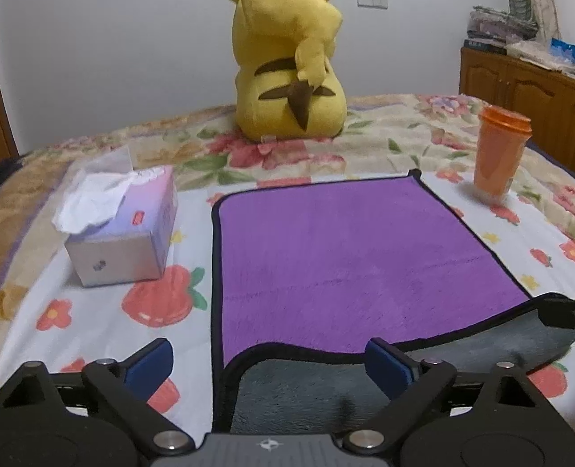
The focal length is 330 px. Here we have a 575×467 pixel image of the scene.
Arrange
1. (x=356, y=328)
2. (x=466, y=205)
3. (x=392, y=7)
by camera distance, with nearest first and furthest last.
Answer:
(x=356, y=328) → (x=466, y=205) → (x=392, y=7)

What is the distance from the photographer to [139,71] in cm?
135.3

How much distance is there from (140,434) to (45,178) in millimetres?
690

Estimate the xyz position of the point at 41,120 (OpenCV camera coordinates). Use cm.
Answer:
(-128.3, -64.1, 132.4)

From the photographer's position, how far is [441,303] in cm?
25.8

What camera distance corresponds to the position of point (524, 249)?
328 mm

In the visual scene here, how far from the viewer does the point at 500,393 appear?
7.3 cm

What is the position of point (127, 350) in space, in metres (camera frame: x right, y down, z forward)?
(-0.124, 0.089, 0.223)

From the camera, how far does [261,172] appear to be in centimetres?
54.4

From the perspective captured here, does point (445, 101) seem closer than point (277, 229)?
No

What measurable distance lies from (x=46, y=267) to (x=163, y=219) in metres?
0.159

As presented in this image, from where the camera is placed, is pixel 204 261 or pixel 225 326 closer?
pixel 225 326

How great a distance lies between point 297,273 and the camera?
29.5 centimetres

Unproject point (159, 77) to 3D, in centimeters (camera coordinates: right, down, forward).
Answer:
(-60.7, -77.2, 139.5)

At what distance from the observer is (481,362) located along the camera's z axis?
189 mm

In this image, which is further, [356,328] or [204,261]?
[204,261]

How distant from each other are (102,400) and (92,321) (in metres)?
0.221

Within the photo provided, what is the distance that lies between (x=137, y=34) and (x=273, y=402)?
5.439 ft

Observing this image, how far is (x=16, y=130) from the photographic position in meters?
1.296

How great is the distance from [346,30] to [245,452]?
1.801 metres

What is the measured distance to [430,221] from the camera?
0.367 meters

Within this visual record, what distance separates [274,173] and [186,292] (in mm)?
309

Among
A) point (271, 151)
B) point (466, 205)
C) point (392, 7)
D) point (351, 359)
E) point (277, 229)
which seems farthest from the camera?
point (392, 7)
